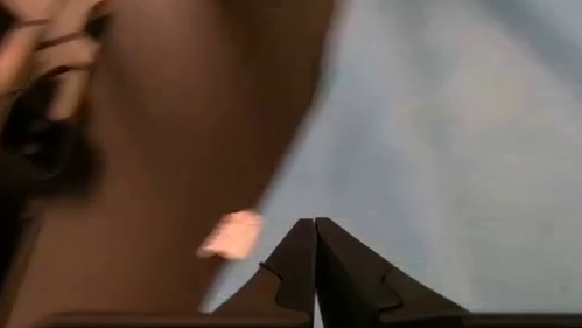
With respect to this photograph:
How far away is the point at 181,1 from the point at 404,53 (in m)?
0.19

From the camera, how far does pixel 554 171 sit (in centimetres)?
15.4

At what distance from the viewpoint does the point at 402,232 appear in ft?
0.53

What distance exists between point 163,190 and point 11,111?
10.5cm

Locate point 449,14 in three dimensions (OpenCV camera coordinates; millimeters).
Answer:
(86, -81, 209)

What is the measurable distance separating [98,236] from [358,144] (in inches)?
6.00

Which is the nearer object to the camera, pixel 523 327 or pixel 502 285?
pixel 523 327

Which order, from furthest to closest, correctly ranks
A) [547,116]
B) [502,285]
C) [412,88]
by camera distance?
[412,88]
[547,116]
[502,285]

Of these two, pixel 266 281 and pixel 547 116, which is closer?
pixel 266 281

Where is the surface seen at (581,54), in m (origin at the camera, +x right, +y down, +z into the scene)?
(0.130, -0.049, 0.175)

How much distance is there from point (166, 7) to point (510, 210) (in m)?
0.28

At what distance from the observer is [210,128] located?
0.22m

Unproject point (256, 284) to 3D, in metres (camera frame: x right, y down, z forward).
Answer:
(-0.006, 0.021, 0.066)

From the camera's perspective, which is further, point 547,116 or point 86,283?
point 86,283

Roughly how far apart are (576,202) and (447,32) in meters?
0.10

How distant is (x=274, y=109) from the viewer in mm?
215

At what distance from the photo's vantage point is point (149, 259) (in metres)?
0.19

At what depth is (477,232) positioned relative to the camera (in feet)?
0.50

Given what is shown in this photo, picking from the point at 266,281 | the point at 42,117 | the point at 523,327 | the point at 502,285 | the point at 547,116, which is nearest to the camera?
the point at 523,327

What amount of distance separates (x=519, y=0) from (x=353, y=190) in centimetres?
13.3

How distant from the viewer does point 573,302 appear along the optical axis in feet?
0.43

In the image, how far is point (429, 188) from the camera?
0.544 feet

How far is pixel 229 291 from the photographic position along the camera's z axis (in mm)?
170
